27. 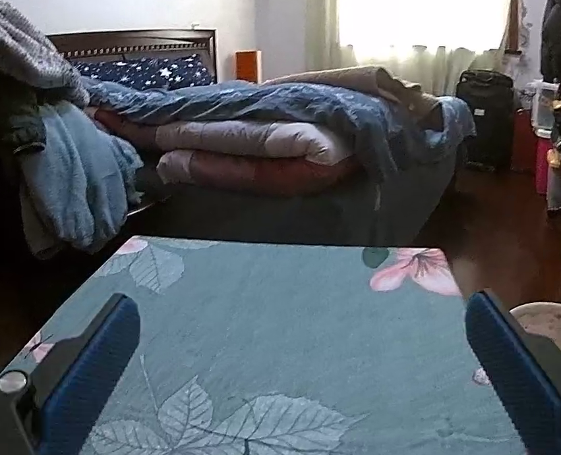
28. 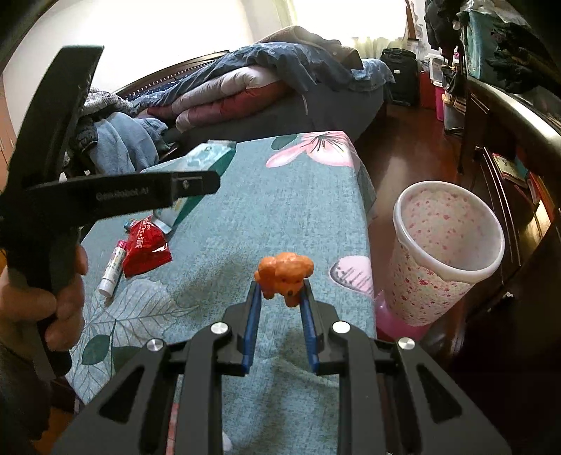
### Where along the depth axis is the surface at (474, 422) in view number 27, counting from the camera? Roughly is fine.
~13 inches

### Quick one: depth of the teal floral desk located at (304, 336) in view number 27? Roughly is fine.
~19 inches

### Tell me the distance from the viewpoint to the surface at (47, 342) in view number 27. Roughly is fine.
~18 inches

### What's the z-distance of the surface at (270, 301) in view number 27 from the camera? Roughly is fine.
~22 inches

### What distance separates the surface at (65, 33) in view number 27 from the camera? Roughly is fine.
~81 inches

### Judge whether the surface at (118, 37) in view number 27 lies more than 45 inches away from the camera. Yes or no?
yes

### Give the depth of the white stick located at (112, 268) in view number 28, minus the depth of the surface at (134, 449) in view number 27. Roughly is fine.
-4 inches

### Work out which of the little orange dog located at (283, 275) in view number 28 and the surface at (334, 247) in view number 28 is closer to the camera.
the little orange dog located at (283, 275) in view number 28

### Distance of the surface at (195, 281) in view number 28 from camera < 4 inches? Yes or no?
no

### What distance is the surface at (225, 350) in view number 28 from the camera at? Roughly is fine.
~3 inches

